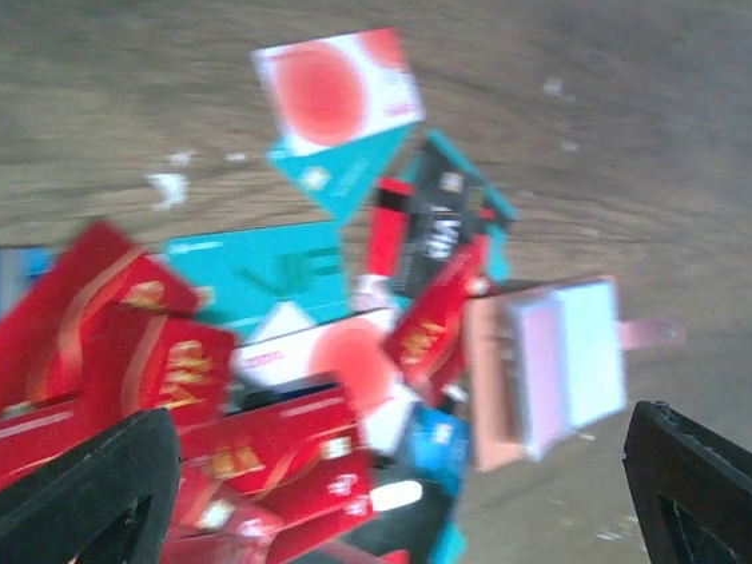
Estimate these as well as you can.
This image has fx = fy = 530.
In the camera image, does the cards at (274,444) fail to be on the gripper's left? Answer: No
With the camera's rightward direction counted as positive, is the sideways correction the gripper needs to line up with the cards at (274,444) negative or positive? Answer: Negative
